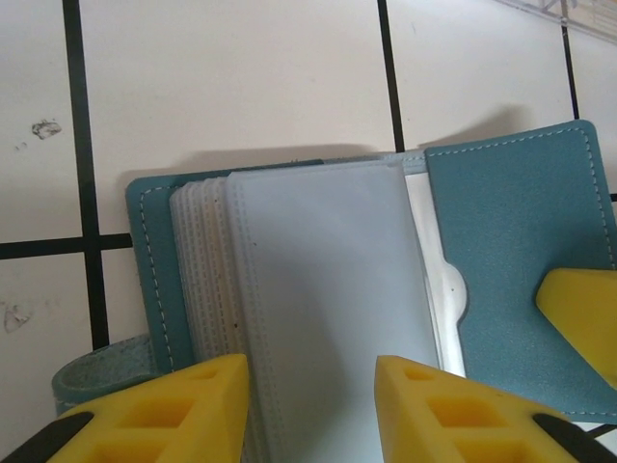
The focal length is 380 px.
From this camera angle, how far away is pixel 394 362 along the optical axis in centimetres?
8.4

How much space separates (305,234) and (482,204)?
6.8cm

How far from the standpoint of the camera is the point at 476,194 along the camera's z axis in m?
0.132

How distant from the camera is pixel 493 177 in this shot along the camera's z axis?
13.2 centimetres

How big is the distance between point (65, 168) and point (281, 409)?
0.274 ft

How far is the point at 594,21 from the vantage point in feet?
0.597

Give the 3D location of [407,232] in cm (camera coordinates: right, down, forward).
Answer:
(3.2, 0.0, 12.0)

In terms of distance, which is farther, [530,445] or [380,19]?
[380,19]

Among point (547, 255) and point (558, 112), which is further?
point (558, 112)

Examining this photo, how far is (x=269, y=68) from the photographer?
120mm

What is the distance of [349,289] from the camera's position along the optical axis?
0.111 meters

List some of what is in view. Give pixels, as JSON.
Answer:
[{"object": "clear sleeves", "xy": [318, 280]}]

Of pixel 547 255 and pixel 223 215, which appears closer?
pixel 223 215

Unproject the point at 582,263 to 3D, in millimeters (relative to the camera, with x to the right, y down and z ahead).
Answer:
(96, 10, 131)

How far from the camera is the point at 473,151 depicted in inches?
5.23

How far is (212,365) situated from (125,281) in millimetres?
36

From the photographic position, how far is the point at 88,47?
0.101 meters

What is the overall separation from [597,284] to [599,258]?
21 millimetres
